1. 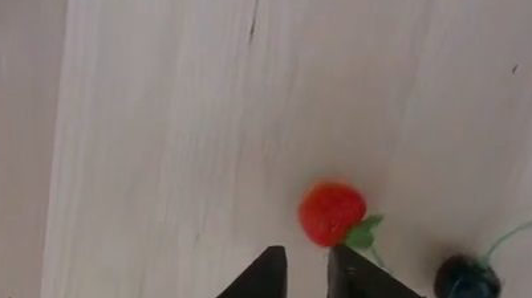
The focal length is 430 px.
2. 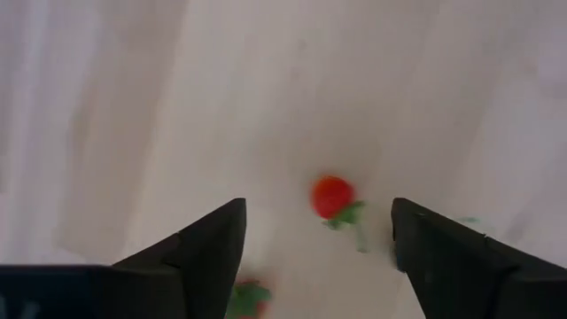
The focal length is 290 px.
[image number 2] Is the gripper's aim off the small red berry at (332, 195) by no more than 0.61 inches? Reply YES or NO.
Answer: NO
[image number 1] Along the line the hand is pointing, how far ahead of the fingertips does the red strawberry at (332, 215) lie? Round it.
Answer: Estimated 2 inches.
